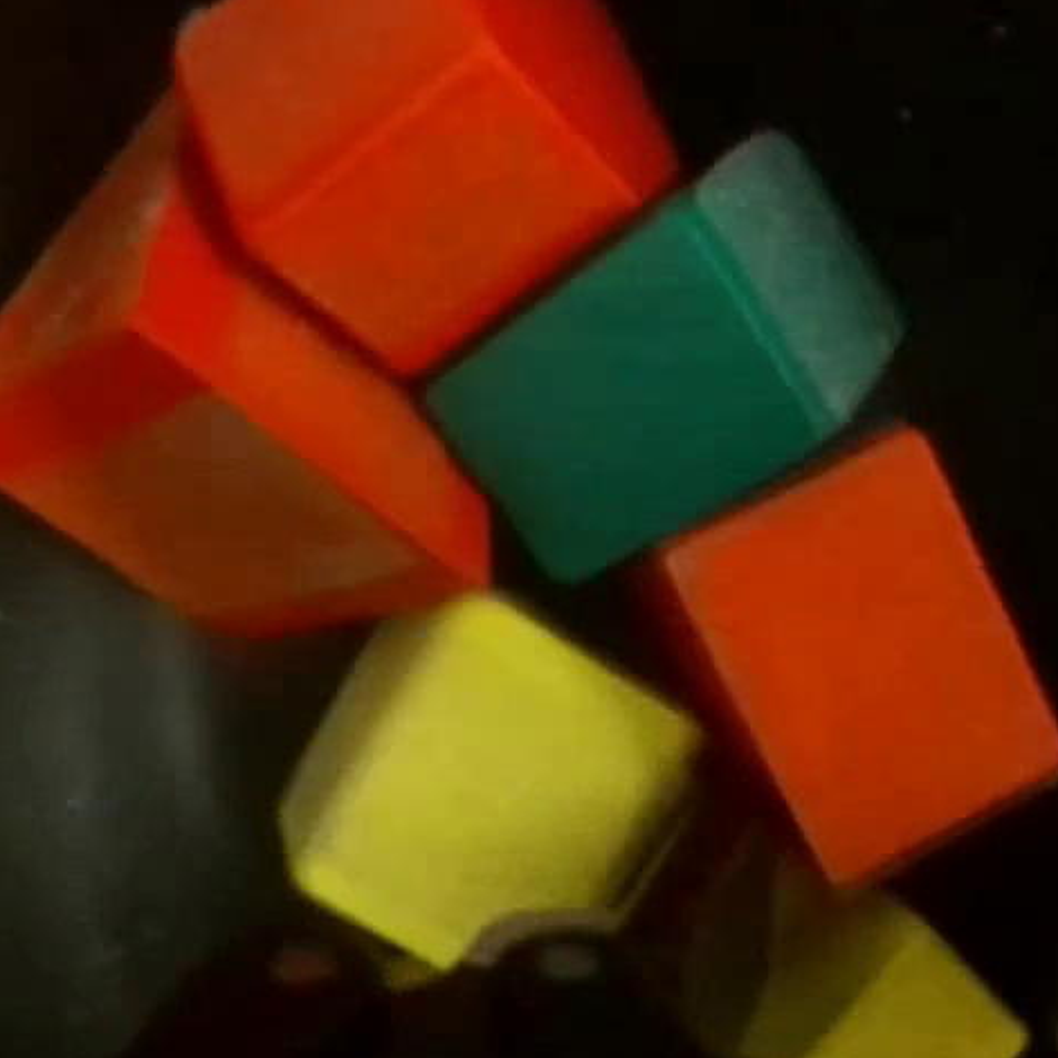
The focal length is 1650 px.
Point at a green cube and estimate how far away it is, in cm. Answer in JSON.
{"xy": [650, 380], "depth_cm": 13.6}
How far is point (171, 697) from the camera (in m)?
0.176
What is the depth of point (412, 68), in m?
0.120
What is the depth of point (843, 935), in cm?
15.6
